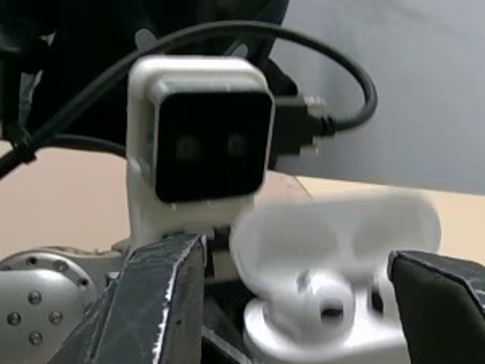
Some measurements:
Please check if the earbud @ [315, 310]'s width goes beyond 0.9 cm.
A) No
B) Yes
B
